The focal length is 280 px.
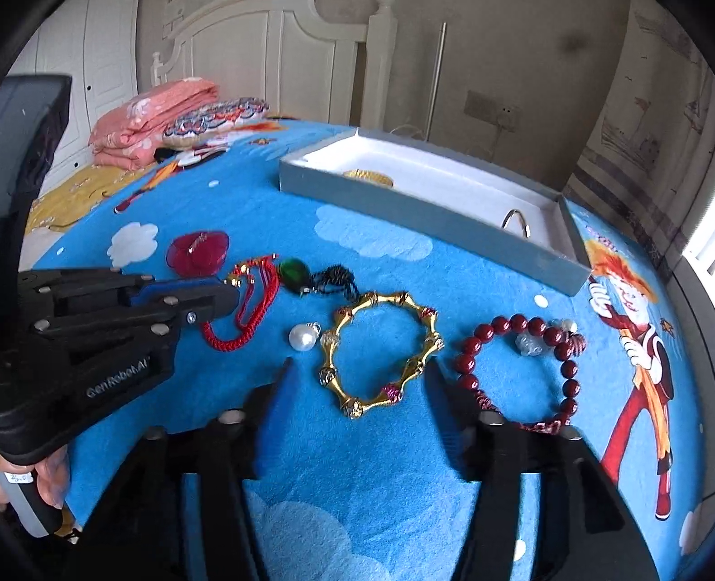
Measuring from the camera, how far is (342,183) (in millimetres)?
219

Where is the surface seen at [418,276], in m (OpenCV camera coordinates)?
(0.041, -0.010, 0.186)

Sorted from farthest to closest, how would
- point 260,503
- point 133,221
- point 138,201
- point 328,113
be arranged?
point 328,113, point 138,201, point 133,221, point 260,503

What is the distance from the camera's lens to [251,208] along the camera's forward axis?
0.765 ft

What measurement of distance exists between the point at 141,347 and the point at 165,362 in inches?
0.41

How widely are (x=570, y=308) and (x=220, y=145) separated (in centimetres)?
49.2

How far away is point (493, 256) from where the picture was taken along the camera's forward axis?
0.20 m

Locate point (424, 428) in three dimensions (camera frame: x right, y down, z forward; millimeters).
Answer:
(31, 64, 116)

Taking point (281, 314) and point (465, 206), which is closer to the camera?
point (281, 314)

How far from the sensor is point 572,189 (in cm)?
48.8

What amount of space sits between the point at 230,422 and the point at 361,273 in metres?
0.13

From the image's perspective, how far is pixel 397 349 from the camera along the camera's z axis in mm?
145

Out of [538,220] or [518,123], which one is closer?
[538,220]

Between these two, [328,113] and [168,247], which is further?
[328,113]

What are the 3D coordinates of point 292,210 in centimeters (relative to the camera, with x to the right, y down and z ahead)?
(-5.6, -7.0, 23.2)

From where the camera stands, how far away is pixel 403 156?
1.100 feet

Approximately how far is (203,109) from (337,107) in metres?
0.48

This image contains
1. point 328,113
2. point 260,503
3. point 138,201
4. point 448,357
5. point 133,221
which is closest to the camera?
point 260,503

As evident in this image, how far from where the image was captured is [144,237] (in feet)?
0.66

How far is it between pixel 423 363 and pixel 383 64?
0.92m

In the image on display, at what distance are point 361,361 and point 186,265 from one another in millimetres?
126

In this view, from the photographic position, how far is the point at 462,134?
29.93 inches

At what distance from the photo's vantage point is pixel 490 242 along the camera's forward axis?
0.19m
